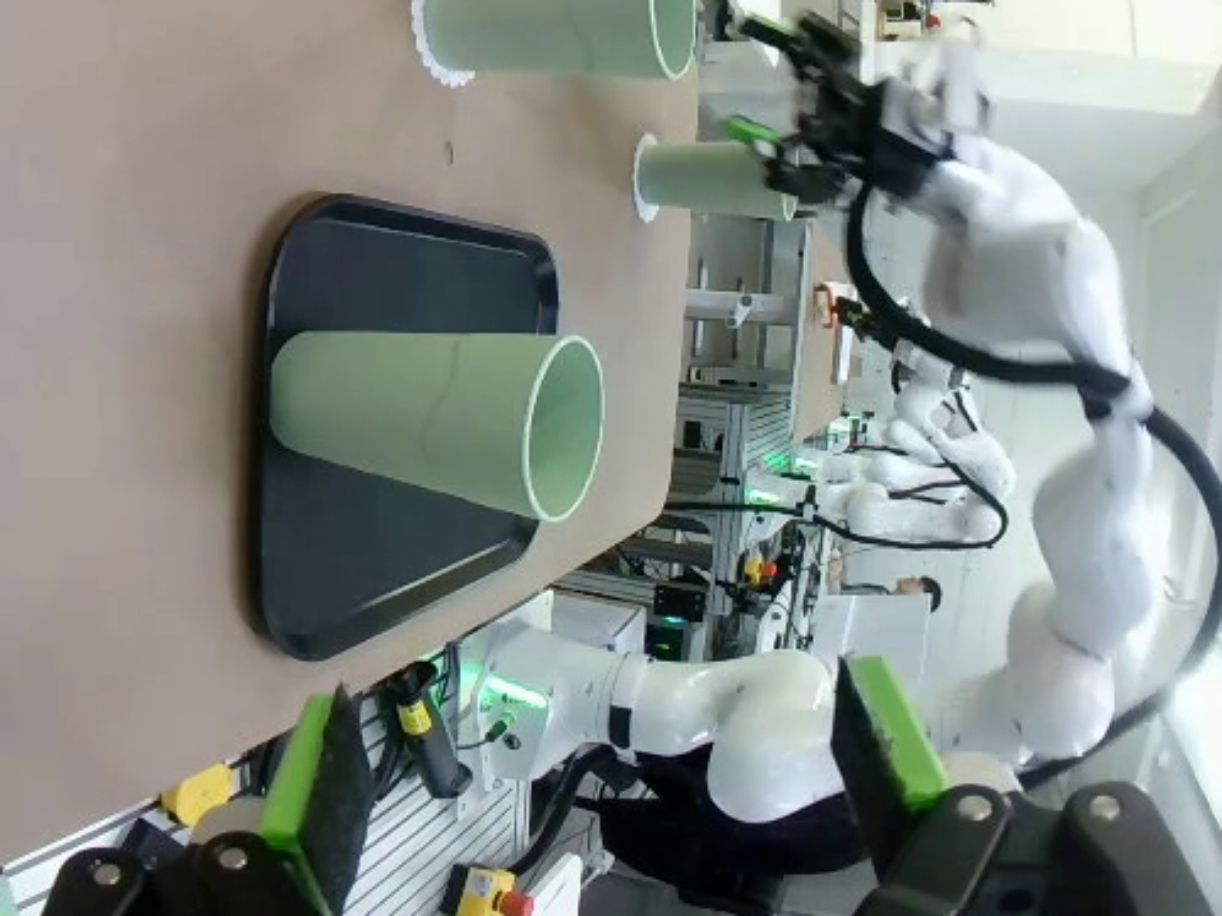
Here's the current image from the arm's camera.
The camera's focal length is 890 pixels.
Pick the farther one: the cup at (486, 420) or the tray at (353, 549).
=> tray
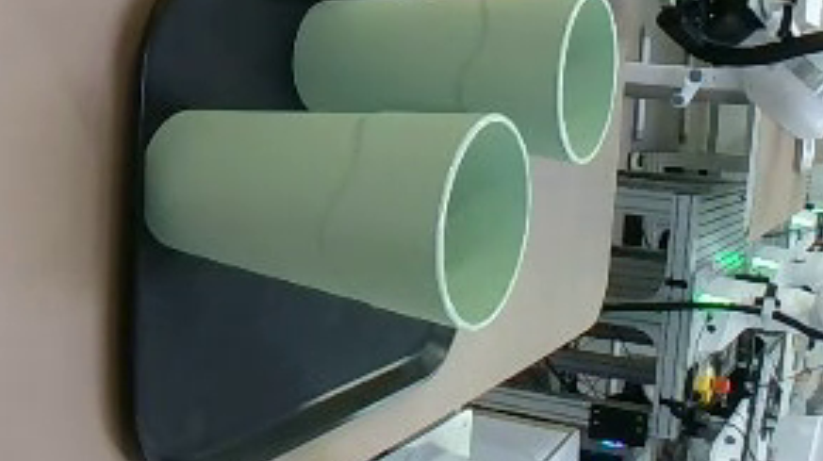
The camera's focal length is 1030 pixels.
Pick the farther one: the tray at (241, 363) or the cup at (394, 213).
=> tray
